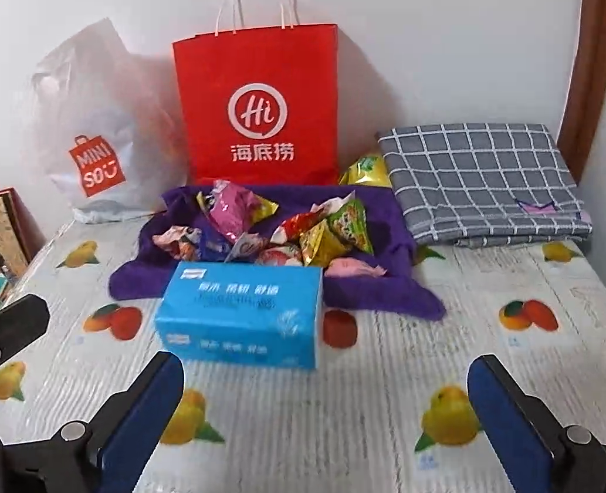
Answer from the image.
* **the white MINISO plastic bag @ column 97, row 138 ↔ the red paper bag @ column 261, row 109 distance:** 25.5 centimeters
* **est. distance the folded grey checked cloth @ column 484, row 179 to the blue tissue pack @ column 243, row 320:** 43.8 centimeters
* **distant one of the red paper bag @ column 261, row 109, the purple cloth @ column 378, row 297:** the red paper bag
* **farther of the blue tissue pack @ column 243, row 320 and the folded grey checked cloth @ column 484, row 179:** the folded grey checked cloth
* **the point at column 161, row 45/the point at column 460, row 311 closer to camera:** the point at column 460, row 311
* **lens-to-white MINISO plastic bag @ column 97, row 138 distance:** 46.5 centimeters
